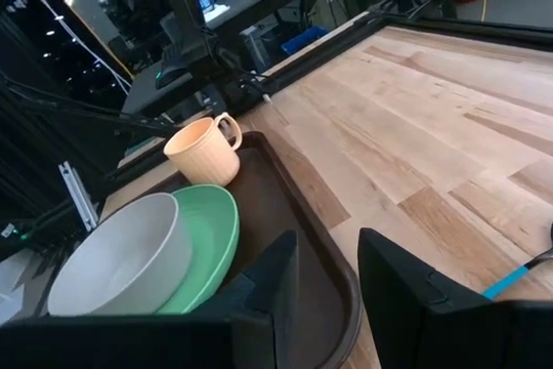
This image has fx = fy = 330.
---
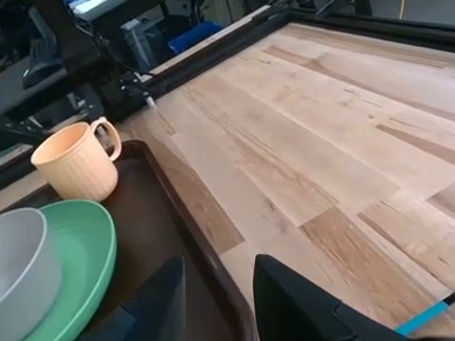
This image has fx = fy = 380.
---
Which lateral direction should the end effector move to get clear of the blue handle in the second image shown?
Left
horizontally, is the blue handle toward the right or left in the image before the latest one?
Right
